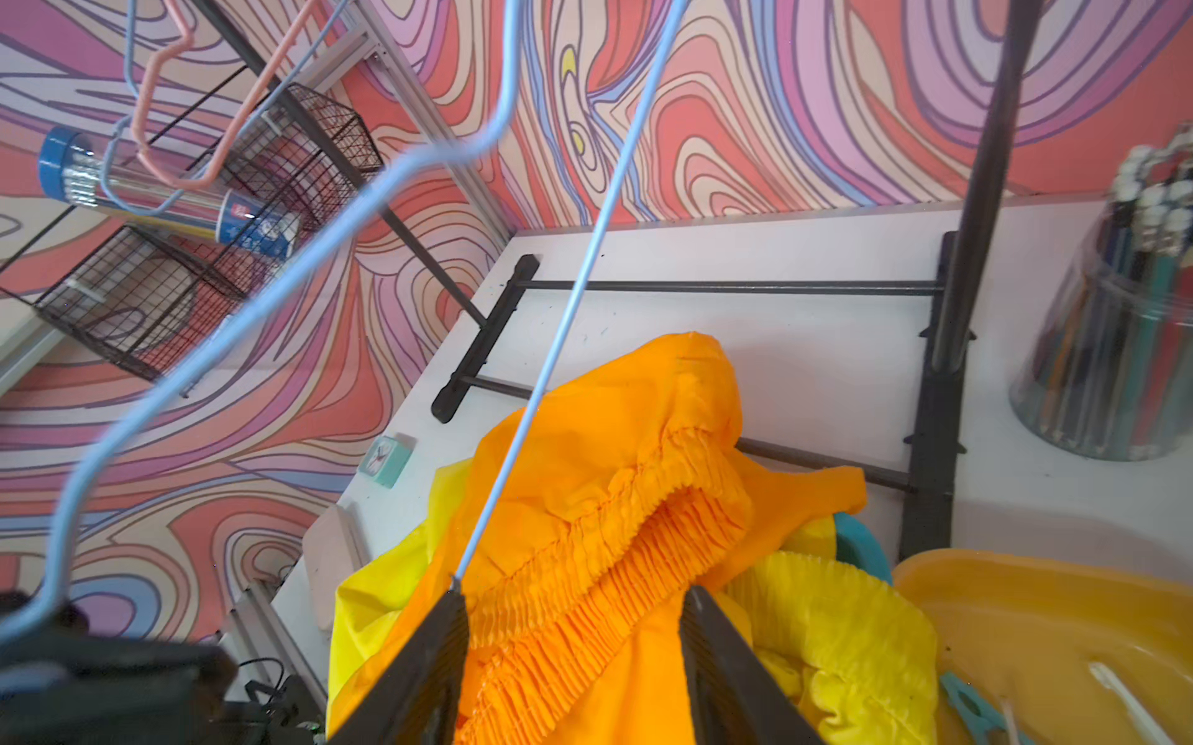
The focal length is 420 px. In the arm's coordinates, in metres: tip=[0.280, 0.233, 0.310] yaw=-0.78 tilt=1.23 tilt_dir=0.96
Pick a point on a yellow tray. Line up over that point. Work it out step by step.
Yellow tray: pixel (1025, 616)
Going straight down, the gripper lands at: (755, 719)
Offset right in the picture ≈ 0.174 m
Offset up in the picture ≈ 0.043 m
Picture right, in the arm's axes = (cos(yaw), sin(yaw)) = (cos(-0.78), sin(-0.78)) = (0.711, -0.703)
Picture up, in the arm's axes = (-sin(yaw), cos(yaw)) = (0.703, 0.711)
Move = offset right · picture right + offset up · picture up = 0.174 · (0.711, -0.703) + 0.043 · (0.703, 0.711) = (0.154, -0.092) m
New position = tip + move = (0.280, 0.233) + (0.154, -0.092) = (0.434, 0.141) m
Distance to move = √(0.154² + (-0.092)²) = 0.179 m
Lined up already (within 0.02 m)? 0.179 ≥ 0.02, so no
